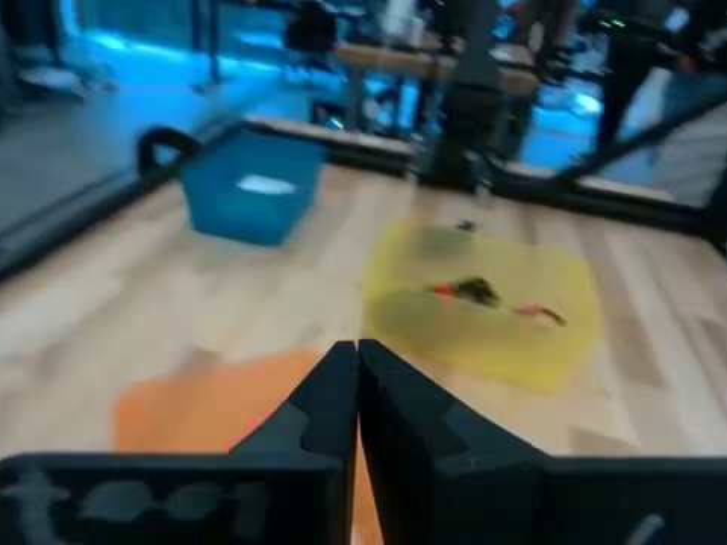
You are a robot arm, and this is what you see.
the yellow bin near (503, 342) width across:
0.180 metres
